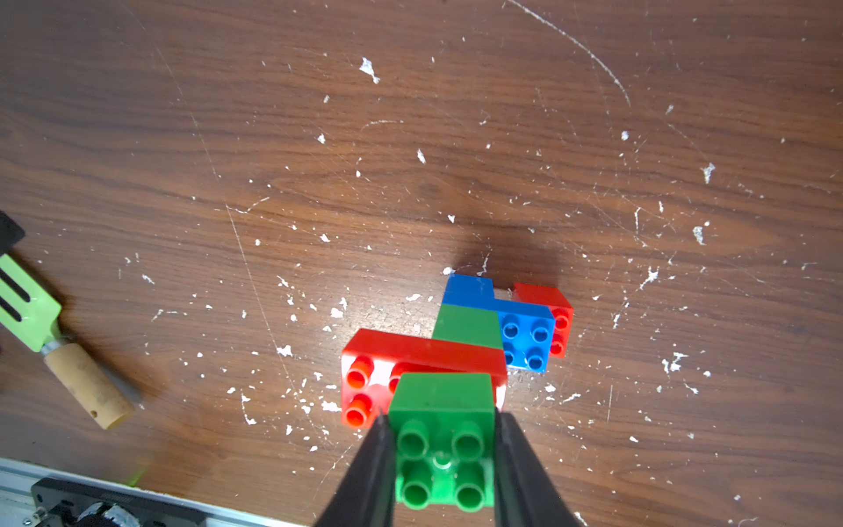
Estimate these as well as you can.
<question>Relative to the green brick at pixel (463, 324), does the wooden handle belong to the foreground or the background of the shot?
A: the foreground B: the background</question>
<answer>B</answer>
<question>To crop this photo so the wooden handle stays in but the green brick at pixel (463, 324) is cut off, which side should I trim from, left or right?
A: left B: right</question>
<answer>B</answer>
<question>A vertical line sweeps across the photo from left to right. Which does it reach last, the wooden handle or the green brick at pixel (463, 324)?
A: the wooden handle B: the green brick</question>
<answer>B</answer>
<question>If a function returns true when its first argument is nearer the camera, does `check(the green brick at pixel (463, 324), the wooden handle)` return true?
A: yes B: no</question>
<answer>A</answer>
